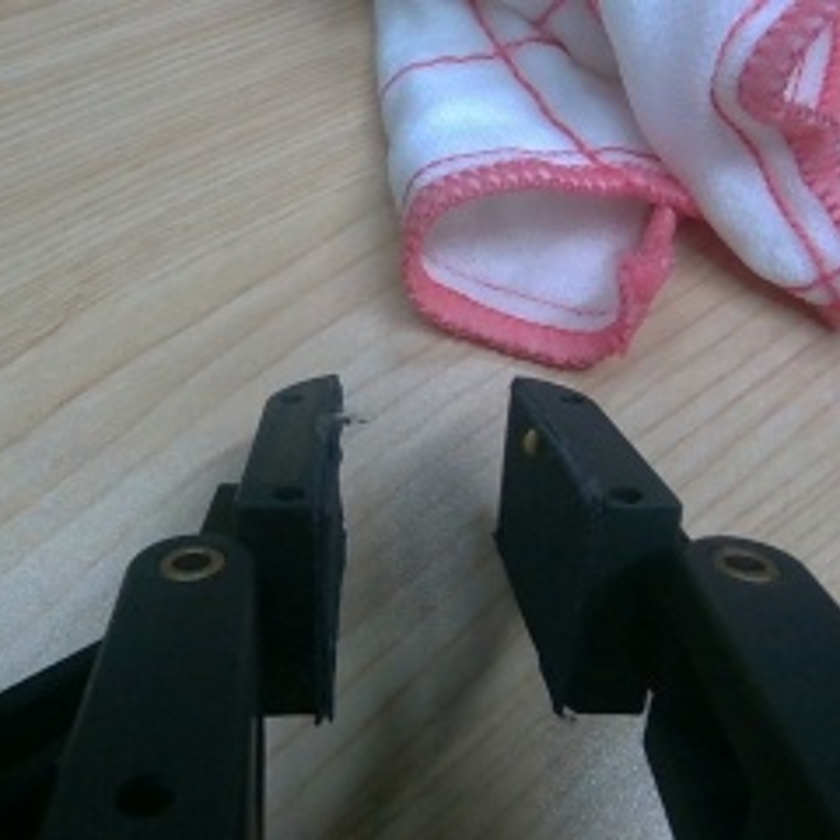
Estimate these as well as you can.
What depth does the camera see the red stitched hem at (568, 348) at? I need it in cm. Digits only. 12.3
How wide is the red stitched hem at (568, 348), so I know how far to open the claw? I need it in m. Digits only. 0.041
